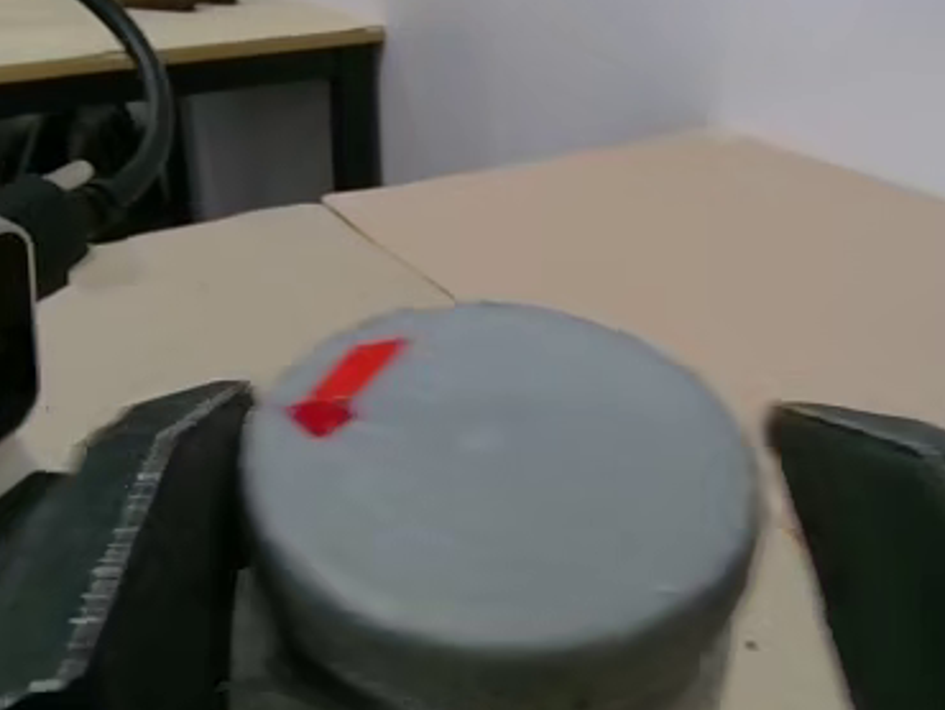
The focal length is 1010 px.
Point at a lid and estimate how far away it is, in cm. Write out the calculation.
Location: (496, 466)
Edge pixels: (251, 512), (757, 512)
Apparent size = 757 - 251 = 506 px
Actual size ≈ 4.2 cm
Depth = focal length × actual size / apparent size = 1010 × 4.2 / 506 = 8.4 cm
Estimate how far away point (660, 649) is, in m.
0.075
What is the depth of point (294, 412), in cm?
9.4
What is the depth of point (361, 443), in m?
0.088
